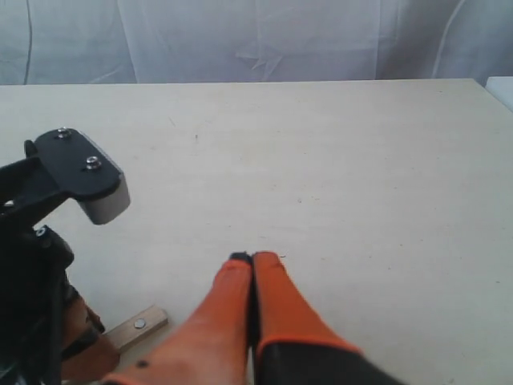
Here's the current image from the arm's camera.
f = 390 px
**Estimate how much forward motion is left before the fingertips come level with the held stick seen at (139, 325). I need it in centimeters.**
Roughly 13.8 cm.

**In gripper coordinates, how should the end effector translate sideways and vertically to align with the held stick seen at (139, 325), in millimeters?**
It's 84 mm to the left and 135 mm down.

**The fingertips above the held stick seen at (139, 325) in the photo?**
Yes.

